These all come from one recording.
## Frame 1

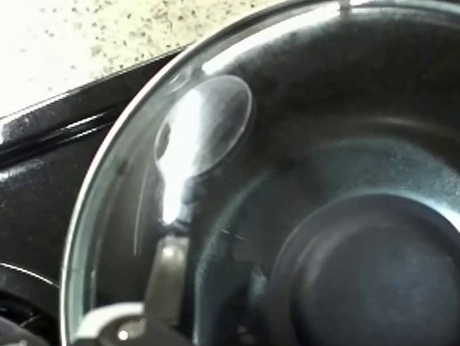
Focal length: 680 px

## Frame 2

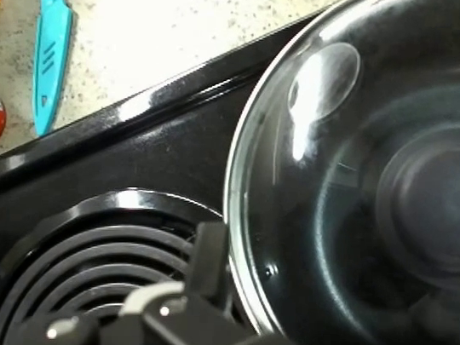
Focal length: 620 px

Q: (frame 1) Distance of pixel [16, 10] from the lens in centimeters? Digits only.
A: 42.0
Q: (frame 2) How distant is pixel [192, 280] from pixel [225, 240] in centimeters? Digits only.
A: 2.0
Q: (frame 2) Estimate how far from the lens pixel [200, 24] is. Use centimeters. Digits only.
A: 46.0
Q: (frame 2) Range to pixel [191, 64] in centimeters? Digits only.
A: 45.8
